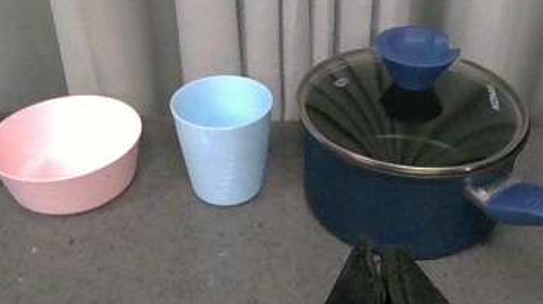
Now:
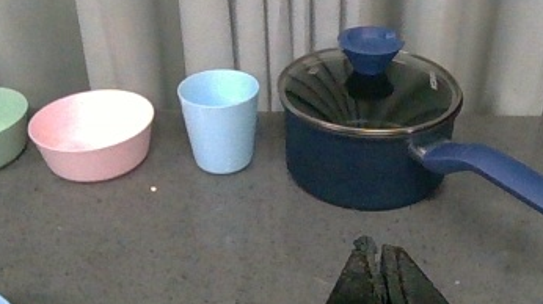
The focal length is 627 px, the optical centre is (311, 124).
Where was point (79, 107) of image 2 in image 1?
[50, 118]
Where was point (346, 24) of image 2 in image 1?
[378, 21]
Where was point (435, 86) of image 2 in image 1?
[496, 106]
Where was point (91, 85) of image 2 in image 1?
[69, 87]
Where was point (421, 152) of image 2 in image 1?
[482, 195]
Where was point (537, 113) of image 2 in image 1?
out of view
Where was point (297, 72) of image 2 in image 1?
[320, 81]
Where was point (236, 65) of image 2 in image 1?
[242, 66]
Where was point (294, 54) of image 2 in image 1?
[314, 53]
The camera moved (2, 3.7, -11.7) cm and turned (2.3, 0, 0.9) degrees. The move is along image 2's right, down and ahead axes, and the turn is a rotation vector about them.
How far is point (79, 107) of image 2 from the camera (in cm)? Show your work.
In image 1: (50, 118)
Lens distortion: small
Without the rotation = (50, 118) rotated by (-2.3, 0, -0.9) degrees = (50, 147)
Parallax in y = 147 − 107 = 40 px
Pixels from centre = 147 − 124 = 23 px
Depth = (focal length × move down − pixels from centre × move ahead) ÷ parallax = (627 × 3.7 − 23 × (-11.7)) ÷ 40 = (2319.9 − (-269.1)) ÷ 40 = 2589 ÷ 40 = 64.7 cm
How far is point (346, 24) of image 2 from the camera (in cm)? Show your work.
In image 1: (378, 21)
Lens distortion: small
Without the rotation = (378, 21) rotated by (-2.3, 0, -0.9) degrees = (376, 46)
Parallax in x = 376 − 346 = 30 px
Pixels from centre = 376 − 311 = 65 px
Depth = (focal length × move right − pixels from centre × move ahead) ÷ parallax = (627 × 2 − 65 × (-11.7)) ÷ 30 = (1254 − (-760.5)) ÷ 30 = 2014.5 ÷ 30 = 67.2 cm
